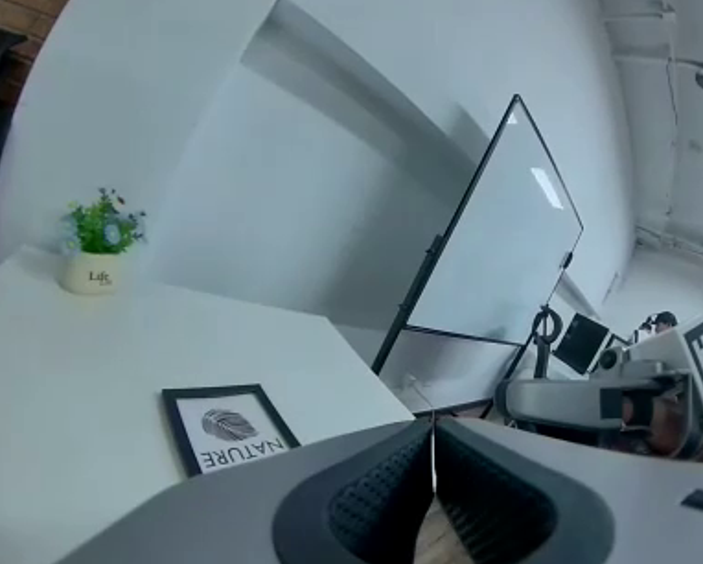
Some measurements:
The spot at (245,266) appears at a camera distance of 36 inches.
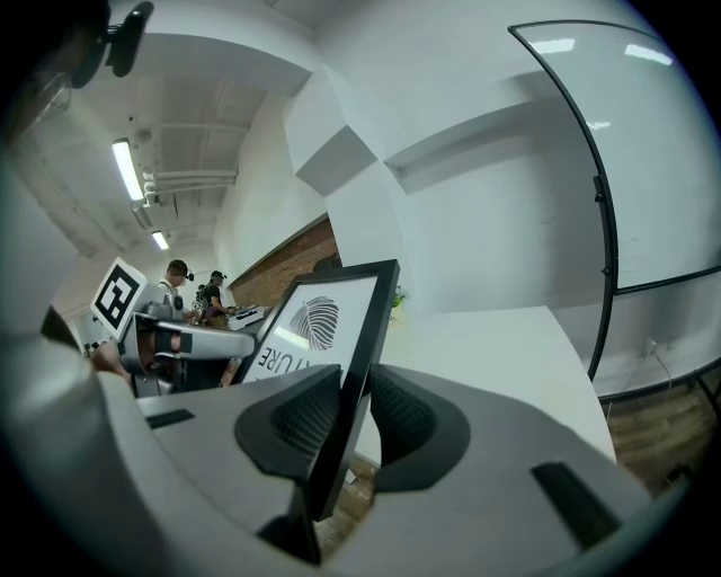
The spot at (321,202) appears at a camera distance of 42 inches.
